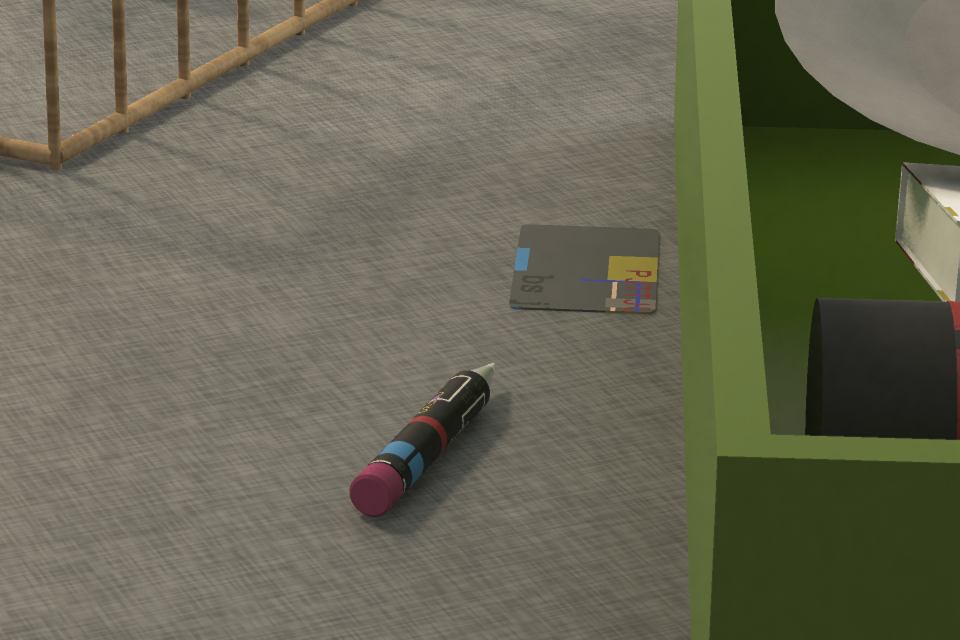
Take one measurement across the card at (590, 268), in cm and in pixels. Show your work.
Actual span ≈ 5.3 cm
Endpoints: (515, 266), (656, 271)
Apparent span = √((656 − 515)² + (271 − 266)²) = 141 px
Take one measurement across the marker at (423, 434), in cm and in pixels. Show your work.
Actual span ≈ 1.4 cm
Endpoints: (410, 421), (442, 451)
Apparent span = √((442 − 410)² + (451 − 421)²) = 44 px
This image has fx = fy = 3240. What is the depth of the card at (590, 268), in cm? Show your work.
Depth = focal length × actual span / apparent span = 3240 × 5.3 / 141 = 121.8 cm
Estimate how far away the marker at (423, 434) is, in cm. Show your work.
Depth = focal length × actual span / apparent span = 3240 × 1.4 / 44 = 103.1 cm
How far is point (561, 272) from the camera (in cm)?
122.6
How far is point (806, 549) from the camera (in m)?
0.801
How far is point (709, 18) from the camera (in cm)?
112.5
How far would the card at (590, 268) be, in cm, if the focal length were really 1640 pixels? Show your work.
Depth = focal length × actual span / apparent span = 1640 × 5.3 / 141 = 61.6 cm
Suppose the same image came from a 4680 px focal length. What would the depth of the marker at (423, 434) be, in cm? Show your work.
Depth = focal length × actual span / apparent span = 4680 × 1.4 / 44 = 148.9 cm
